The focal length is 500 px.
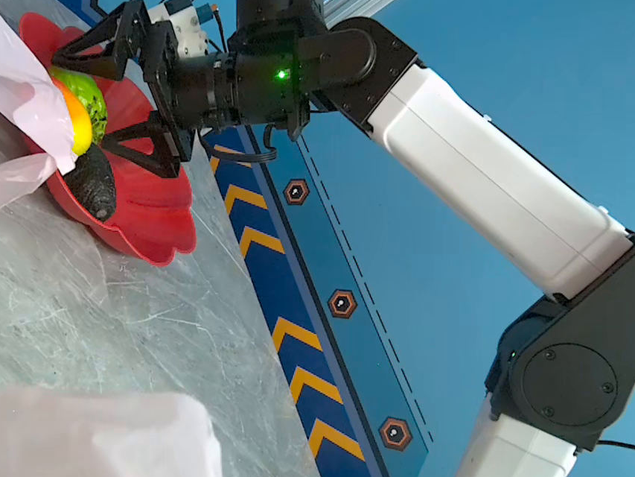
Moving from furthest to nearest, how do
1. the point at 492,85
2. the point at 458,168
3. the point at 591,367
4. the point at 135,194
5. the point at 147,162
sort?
1. the point at 492,85
2. the point at 135,194
3. the point at 147,162
4. the point at 458,168
5. the point at 591,367

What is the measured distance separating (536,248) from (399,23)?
607 millimetres

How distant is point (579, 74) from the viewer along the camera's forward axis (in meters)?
0.79

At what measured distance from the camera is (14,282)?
0.33 metres

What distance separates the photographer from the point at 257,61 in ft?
1.38

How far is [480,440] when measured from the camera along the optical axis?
37.5cm

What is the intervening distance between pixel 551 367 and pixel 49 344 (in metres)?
0.34

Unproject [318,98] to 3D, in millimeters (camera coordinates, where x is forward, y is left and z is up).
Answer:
(416, 5, 101)

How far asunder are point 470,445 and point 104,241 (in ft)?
1.16

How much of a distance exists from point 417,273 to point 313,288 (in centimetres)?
16.0

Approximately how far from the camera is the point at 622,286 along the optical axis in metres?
0.35

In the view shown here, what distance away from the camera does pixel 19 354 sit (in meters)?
0.31

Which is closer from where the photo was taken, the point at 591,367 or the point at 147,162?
the point at 591,367

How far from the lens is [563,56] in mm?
800

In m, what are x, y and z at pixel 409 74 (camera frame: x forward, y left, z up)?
(0.387, -0.057, 0.105)

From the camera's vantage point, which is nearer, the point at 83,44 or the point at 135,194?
the point at 83,44

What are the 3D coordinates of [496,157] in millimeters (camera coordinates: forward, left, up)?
(380, -112, 48)

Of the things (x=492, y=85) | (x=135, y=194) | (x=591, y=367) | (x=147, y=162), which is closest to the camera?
(x=591, y=367)

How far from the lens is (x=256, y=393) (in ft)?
2.08

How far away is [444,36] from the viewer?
0.86 m

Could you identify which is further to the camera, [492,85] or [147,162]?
[492,85]

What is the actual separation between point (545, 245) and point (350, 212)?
1.621 feet

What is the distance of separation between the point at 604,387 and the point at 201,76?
350 millimetres
